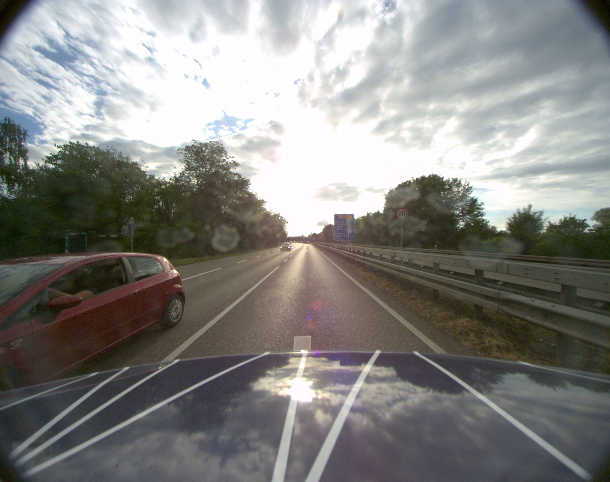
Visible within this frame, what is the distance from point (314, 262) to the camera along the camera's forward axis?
645 inches

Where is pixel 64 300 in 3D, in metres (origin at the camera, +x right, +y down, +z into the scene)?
(-2.99, 0.70, 2.65)

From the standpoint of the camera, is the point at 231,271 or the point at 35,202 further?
the point at 35,202

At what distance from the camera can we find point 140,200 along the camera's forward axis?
114ft

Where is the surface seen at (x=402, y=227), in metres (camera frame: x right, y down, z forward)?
(16.12, -2.65, 35.92)

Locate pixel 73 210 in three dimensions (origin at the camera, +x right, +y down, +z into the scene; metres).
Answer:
(-26.98, -3.77, 24.83)

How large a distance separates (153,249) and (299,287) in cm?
1769

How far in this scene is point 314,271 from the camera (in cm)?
1147

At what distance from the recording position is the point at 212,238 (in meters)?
27.6

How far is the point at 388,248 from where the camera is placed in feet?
135

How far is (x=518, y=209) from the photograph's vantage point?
29648 millimetres

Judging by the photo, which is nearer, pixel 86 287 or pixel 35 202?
pixel 86 287

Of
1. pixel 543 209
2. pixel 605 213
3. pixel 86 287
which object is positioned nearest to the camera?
pixel 86 287

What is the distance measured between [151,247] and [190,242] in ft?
18.1

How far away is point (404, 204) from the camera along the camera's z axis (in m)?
35.5

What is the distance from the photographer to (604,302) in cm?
205

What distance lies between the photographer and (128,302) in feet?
10.1

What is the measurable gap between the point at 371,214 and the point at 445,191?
29358 millimetres

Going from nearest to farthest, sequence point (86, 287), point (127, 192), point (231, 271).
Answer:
point (86, 287) → point (231, 271) → point (127, 192)

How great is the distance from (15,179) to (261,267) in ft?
85.0

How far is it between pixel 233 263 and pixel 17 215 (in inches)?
904

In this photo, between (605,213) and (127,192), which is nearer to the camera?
(127,192)

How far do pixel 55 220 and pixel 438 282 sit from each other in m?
35.7
